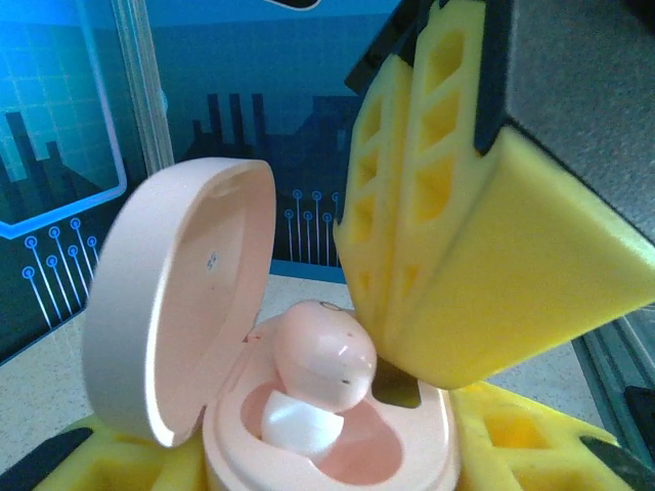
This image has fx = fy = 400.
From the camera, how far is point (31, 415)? 0.431 metres
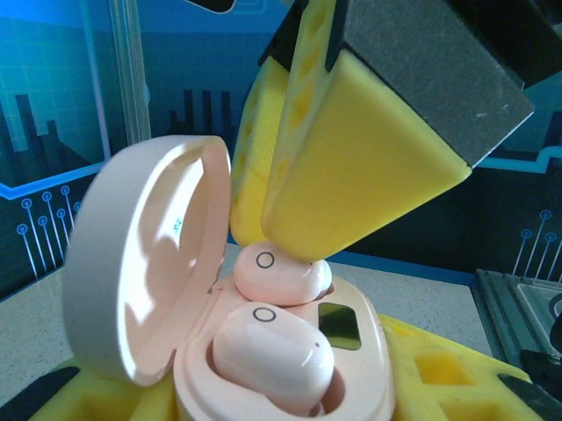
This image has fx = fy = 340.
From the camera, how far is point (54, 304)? 0.515 metres
